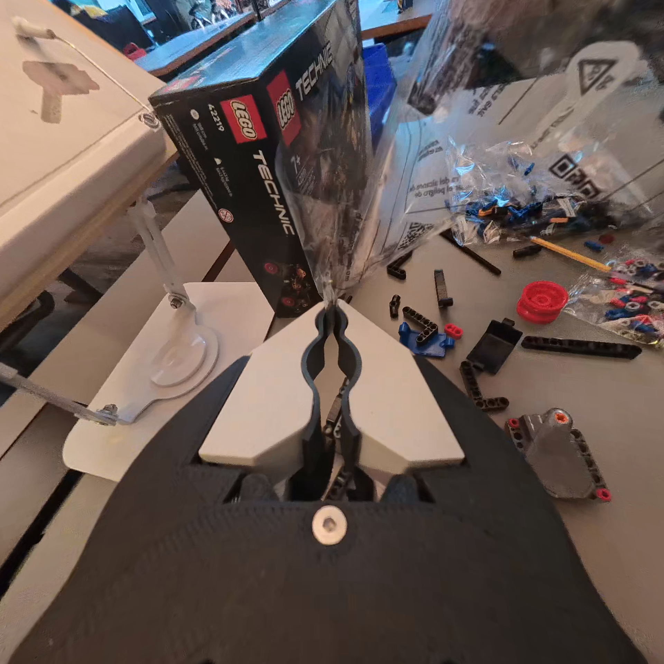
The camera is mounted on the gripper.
### What's the distance between the red wheel at pixel 543,301 and the grey motor block at pixel 559,454? A rough figure will do.
5 in

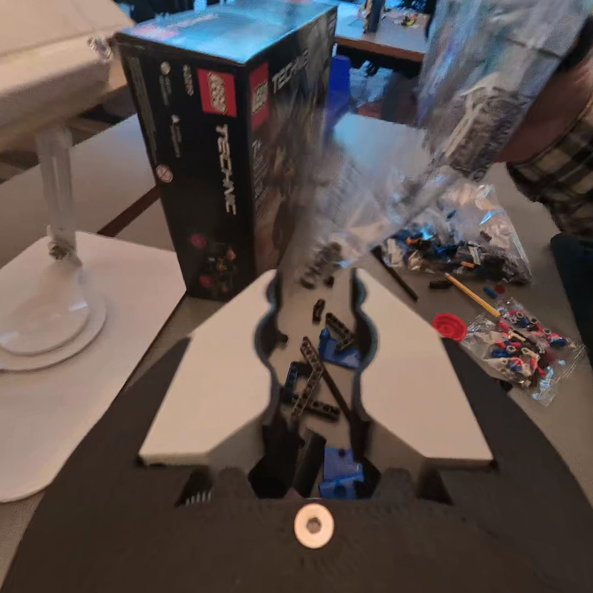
### What's the distance between the white stand at pixel 56,255 and the grey table at pixel 575,432? A rough figure will do.
18 in

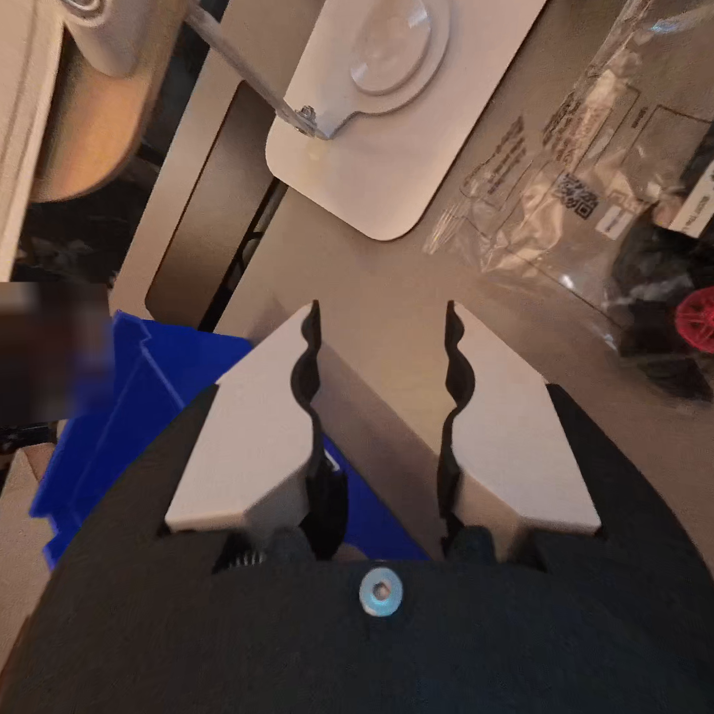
### What's the distance between the surface at 440,333 and the surface at 690,480? A rough figure will do.
6 in

